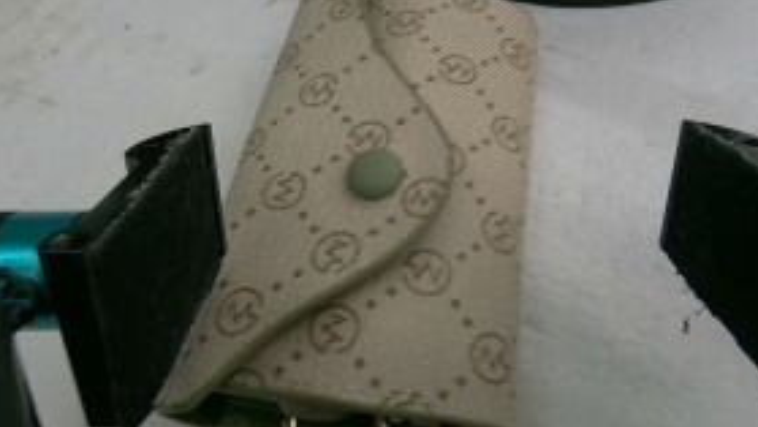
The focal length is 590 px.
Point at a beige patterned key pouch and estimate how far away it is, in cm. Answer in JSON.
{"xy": [346, 360], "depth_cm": 9.7}
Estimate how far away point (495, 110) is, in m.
0.127
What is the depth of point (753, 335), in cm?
8.4
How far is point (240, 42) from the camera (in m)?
0.171
